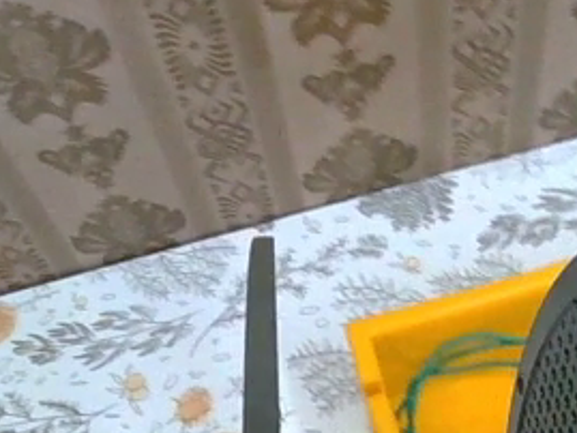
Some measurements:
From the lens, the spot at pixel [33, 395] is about 46.9 cm away.
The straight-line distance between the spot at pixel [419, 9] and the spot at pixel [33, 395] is 29.6 cm.
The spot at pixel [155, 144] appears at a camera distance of 44.6 cm.
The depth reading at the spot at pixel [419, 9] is 41.5 cm.
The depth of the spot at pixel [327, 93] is 44.6 cm.
